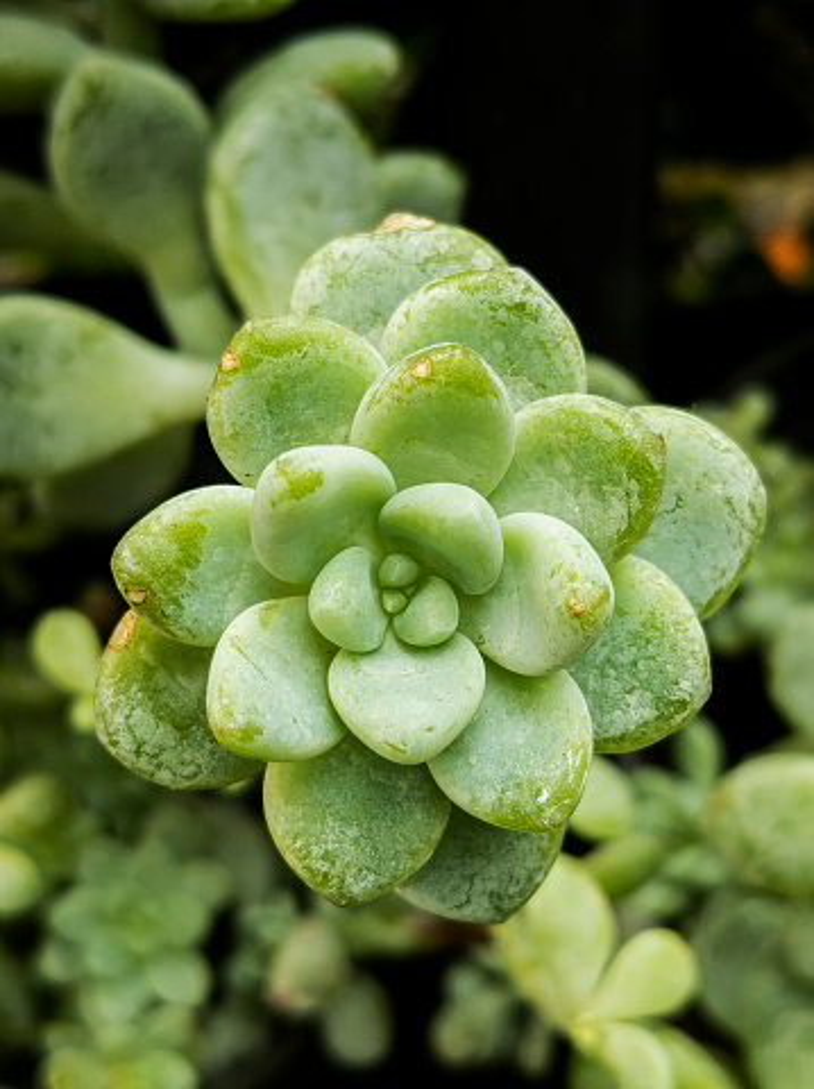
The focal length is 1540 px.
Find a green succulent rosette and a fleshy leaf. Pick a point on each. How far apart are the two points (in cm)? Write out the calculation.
Green succulent rosette: at (416, 577), depth: about 15.2 cm
Fleshy leaf: at (143, 182), depth: about 21.5 cm
Offset across the image: about 6.6 cm
Depth offset = 21.5 - 15.2 = 6.3 cm
Straight-line distance = sqrt(offset across the image^2 + depth offset^2) = sqrt(6.6^2 + 6.3^2) = 9.1 cm
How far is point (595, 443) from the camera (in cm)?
14.6
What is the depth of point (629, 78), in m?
0.272
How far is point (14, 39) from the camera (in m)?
0.212
